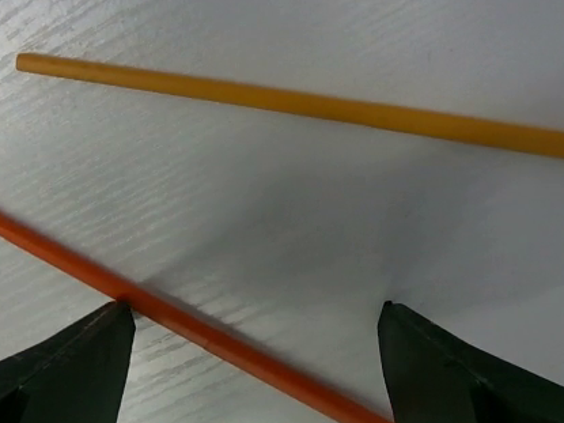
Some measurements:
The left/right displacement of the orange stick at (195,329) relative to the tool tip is 0.016 m to the left.
